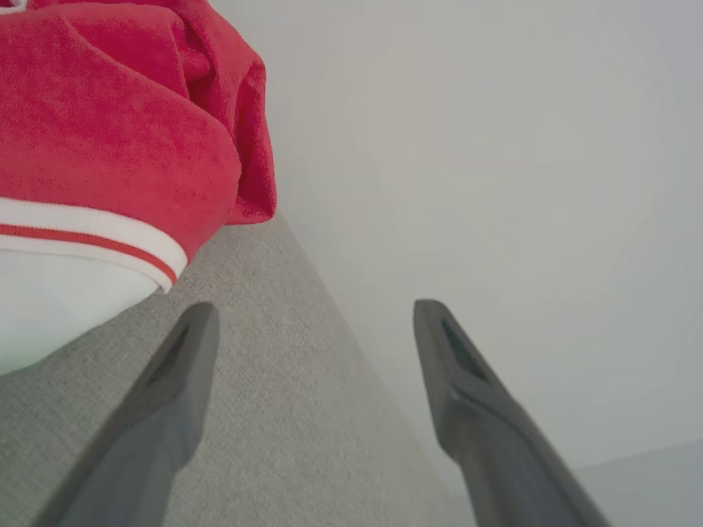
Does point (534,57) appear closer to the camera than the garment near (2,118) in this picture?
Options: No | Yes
No

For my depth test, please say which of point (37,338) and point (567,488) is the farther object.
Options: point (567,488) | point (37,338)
point (37,338)

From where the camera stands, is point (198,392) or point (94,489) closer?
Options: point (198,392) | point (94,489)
point (94,489)

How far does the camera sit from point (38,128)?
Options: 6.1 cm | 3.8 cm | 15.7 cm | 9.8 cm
15.7 cm

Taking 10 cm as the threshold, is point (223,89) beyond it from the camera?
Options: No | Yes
Yes

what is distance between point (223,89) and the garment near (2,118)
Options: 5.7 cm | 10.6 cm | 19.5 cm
10.6 cm

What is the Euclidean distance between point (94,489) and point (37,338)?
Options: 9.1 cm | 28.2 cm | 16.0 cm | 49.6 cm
9.1 cm

